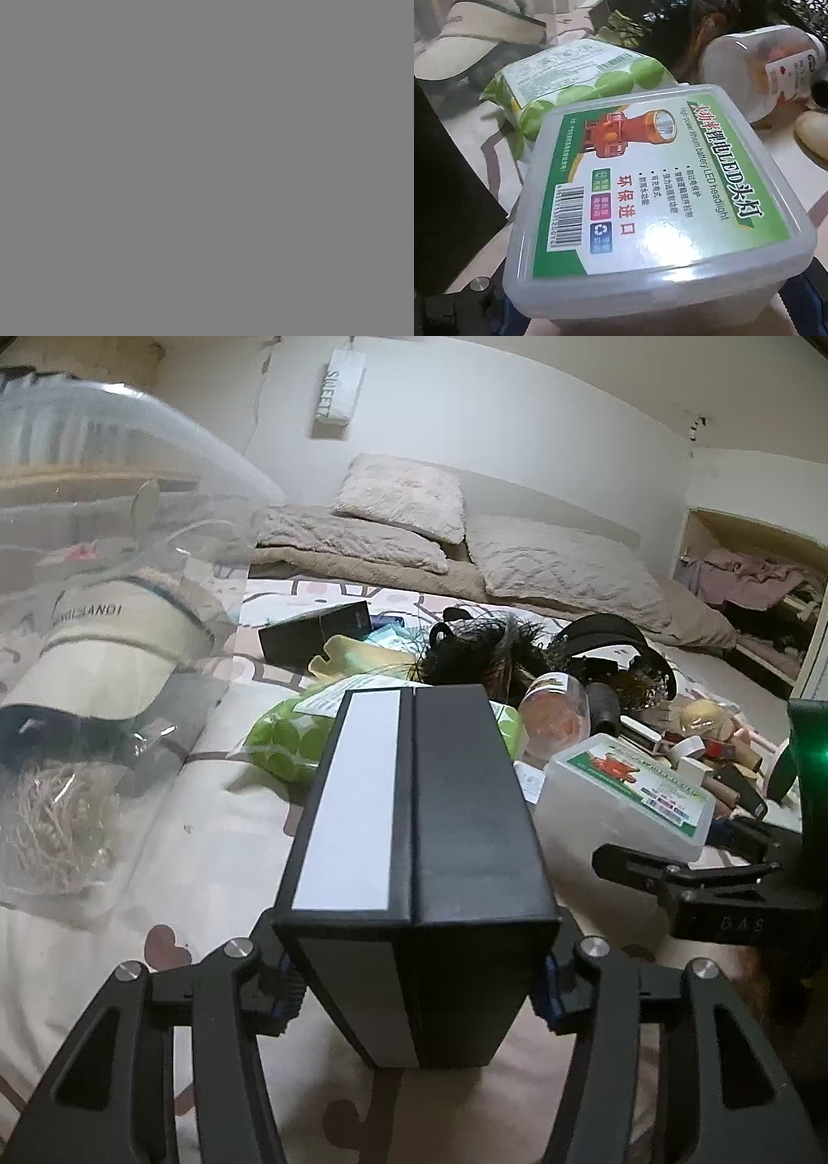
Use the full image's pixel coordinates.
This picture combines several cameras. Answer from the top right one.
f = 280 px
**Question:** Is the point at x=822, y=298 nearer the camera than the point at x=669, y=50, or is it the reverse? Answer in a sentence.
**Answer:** Of the point at x=822, y=298 and the point at x=669, y=50, the shallower in depth is the point at x=822, y=298.

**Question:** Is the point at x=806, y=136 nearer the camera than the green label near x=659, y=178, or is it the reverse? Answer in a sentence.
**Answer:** Of the point at x=806, y=136 and the green label near x=659, y=178, the shallower in depth is the green label near x=659, y=178.

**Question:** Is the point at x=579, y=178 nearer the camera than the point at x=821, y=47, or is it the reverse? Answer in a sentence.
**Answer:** Of the point at x=579, y=178 and the point at x=821, y=47, the shallower in depth is the point at x=579, y=178.

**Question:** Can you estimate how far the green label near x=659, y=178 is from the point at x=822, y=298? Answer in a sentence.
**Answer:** The point at x=822, y=298 and the green label near x=659, y=178 are 6.3 cm apart.

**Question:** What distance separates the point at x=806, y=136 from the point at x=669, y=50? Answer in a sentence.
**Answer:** The distance from the point at x=806, y=136 to the point at x=669, y=50 is 14.2 cm.

